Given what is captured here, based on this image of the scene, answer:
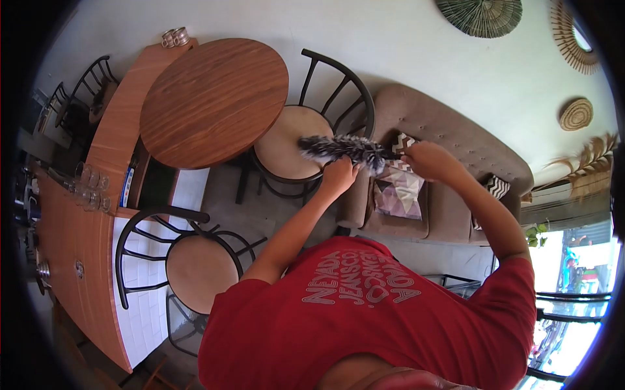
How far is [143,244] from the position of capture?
0.665m

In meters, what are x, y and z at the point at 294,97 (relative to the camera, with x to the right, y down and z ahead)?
(-0.118, -0.448, 0.850)

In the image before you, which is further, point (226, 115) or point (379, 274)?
point (226, 115)

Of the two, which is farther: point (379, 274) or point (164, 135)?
point (164, 135)

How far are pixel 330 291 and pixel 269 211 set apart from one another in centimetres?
126.0

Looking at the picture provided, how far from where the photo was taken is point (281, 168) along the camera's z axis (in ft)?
2.693

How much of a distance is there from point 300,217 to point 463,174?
367 millimetres

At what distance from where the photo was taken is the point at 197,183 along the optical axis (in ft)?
3.931

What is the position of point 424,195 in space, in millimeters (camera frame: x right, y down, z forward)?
(727, 11, 1264)

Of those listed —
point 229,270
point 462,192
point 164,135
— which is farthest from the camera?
point 229,270

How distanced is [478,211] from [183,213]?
0.746 meters

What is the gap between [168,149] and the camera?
0.495 metres

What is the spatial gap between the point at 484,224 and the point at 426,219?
0.998 metres

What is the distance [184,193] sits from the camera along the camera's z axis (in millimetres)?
1018

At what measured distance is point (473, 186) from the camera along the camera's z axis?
29.0cm

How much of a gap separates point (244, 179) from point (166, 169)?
65.4cm

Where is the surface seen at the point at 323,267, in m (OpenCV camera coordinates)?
(0.007, 0.143, 0.371)

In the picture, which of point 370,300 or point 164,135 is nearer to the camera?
point 370,300

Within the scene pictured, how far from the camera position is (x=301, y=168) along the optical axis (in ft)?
2.664

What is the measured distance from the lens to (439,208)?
1257mm

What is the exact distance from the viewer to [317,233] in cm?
161.4

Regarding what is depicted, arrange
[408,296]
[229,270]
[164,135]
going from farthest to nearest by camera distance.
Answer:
[229,270] → [164,135] → [408,296]

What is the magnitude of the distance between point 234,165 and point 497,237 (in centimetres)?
155.3
